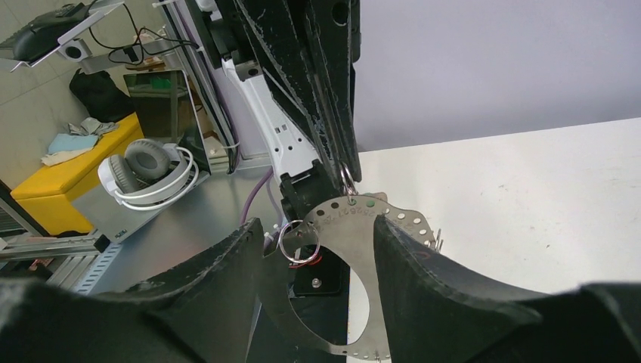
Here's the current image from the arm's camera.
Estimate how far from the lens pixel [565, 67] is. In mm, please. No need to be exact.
615mm
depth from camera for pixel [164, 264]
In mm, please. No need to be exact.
582mm
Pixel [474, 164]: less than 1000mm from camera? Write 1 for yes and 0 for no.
1
